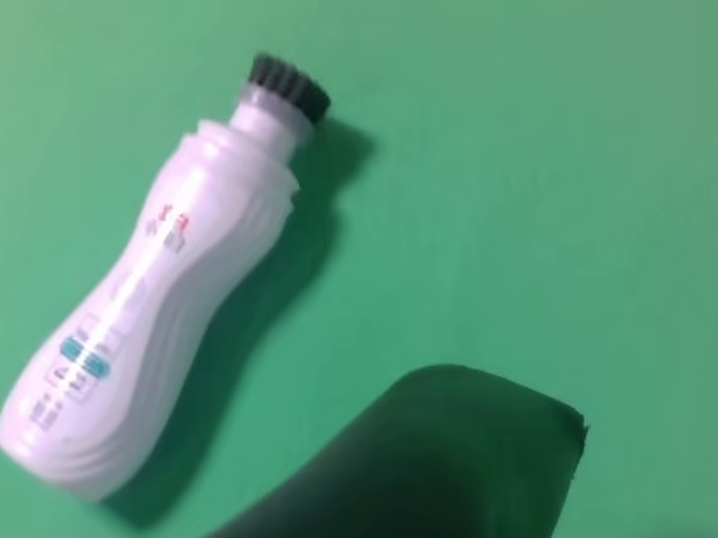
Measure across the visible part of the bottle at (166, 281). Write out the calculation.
Physical size ≈ 14.3 cm
Edge pixels: (45, 478), (297, 70)
Size in pixels = √((297 − 45)² + (478 − 70)²) = 480 px
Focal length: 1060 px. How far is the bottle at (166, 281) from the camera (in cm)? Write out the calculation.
Depth = focal length × physical size / size in pixels = 1060 × 14.3 / 480 = 31.6 cm
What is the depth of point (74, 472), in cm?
31.3
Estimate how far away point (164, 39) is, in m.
0.383
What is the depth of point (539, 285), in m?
0.310
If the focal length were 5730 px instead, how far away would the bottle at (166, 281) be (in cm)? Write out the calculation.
Depth = focal length × physical size / size in pixels = 5730 × 14.3 / 480 = 170.7 cm
